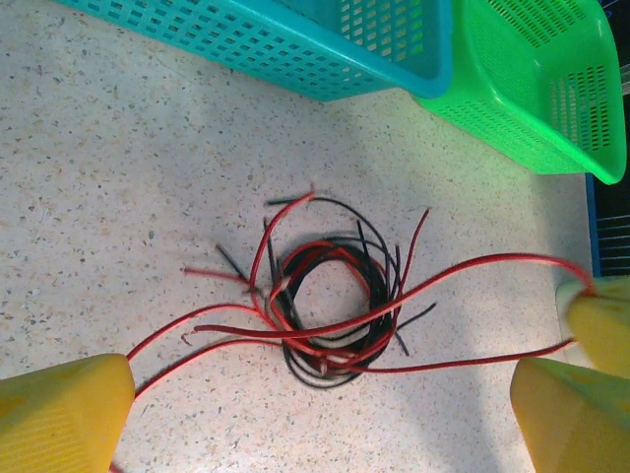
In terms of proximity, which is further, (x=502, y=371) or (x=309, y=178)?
(x=502, y=371)

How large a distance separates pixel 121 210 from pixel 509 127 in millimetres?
390

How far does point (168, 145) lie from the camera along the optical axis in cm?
25.9

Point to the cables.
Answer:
[329,316]

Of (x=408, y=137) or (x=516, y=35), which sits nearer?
(x=408, y=137)

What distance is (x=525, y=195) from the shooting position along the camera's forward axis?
541 mm

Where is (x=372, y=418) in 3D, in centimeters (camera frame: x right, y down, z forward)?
(5.0, 15.8, 33.0)

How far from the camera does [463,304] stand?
424 mm

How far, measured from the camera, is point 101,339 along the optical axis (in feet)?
0.73

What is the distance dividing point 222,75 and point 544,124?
30.6 cm

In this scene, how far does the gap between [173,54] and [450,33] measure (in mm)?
204

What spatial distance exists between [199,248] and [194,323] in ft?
0.16

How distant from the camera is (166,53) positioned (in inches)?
10.47

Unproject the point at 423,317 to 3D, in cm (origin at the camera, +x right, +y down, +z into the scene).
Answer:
(10.9, 8.2, 38.4)

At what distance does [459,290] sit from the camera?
1.391 feet

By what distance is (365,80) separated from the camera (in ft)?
0.90

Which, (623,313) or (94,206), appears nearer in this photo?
(623,313)

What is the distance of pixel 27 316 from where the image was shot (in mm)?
203
